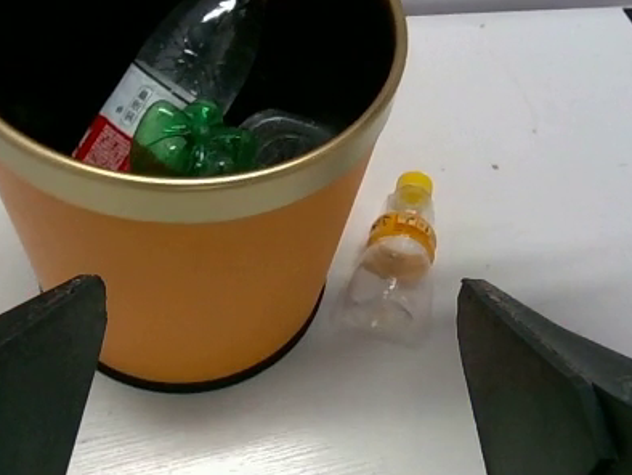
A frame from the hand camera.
Would the yellow-capped bottle at [388, 294] survive a crop that discards everything to the left of the gripper?
Answer: Yes.
To narrow the gap between the yellow-capped bottle at [388, 294] and the black strip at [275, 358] by nudging only the black strip, which side of the black strip do you touch, left or right, in the camera's view?
Answer: Left.
